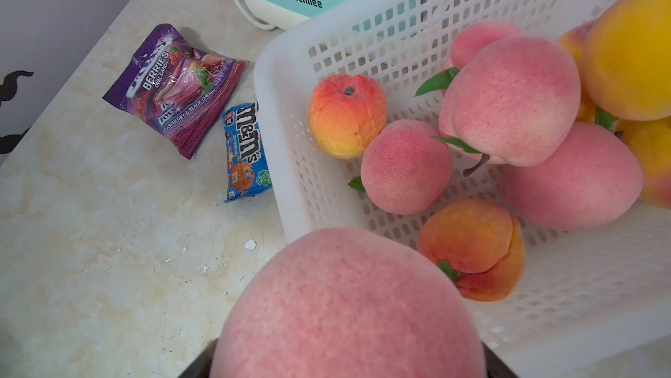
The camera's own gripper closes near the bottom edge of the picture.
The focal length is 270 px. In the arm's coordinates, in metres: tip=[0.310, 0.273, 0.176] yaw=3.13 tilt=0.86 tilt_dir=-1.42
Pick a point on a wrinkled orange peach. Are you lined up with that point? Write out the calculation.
Wrinkled orange peach: at (472, 236)
Spot straight below the gripper: (343, 352)
Gap right in the image ≈ 0.072 m
Gap up in the image ≈ 0.058 m
Image right, in the arm's axes = (cos(yaw), sin(yaw)) = (cos(3.13), sin(3.13)) = (-1.000, 0.012)
Image up, in the arm's axes = (-sin(yaw), cos(yaw)) = (-0.012, -1.000)
Move = gap right * image right + gap up * image up = 0.072 * (-1.000, 0.012) + 0.058 * (-0.012, -1.000) = (-0.073, -0.057) m
Goal = tip + move = (0.310, 0.273) + (-0.073, -0.057) = (0.237, 0.216) m
Distance to move = sqrt((-0.073)^2 + (-0.057)^2) = 0.093 m
Lined up (within 0.02 m)? 0.093 >= 0.02, so no
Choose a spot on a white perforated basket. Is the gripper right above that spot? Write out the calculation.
White perforated basket: at (621, 283)
Spot straight below the gripper: (343, 352)
Gap right in the image ≈ 0.152 m
Gap up in the image ≈ 0.029 m
Image right, in the arm's axes = (cos(yaw), sin(yaw)) = (cos(3.13), sin(3.13)) = (-1.000, 0.012)
Image up, in the arm's axes = (-sin(yaw), cos(yaw)) = (-0.012, -1.000)
Move = gap right * image right + gap up * image up = 0.152 * (-1.000, 0.012) + 0.029 * (-0.012, -1.000) = (-0.152, -0.027) m
Goal = tip + move = (0.310, 0.273) + (-0.152, -0.027) = (0.158, 0.246) m
Distance to move = sqrt((-0.152)^2 + (-0.027)^2) = 0.154 m
Lined up (within 0.02 m)? 0.154 >= 0.02, so no
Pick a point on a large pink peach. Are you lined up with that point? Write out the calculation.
Large pink peach: at (406, 167)
Spot straight below the gripper: (343, 352)
Gap right in the image ≈ 0.033 m
Gap up in the image ≈ 0.108 m
Image right, in the arm's axes = (cos(yaw), sin(yaw)) = (cos(3.13), sin(3.13)) = (-1.000, 0.012)
Image up, in the arm's axes = (-sin(yaw), cos(yaw)) = (-0.012, -1.000)
Move = gap right * image right + gap up * image up = 0.033 * (-1.000, 0.012) + 0.108 * (-0.012, -1.000) = (-0.034, -0.108) m
Goal = tip + move = (0.310, 0.273) + (-0.034, -0.108) = (0.276, 0.165) m
Distance to move = sqrt((-0.034)^2 + (-0.108)^2) = 0.113 m
Lined up (within 0.02 m)? 0.113 >= 0.02, so no
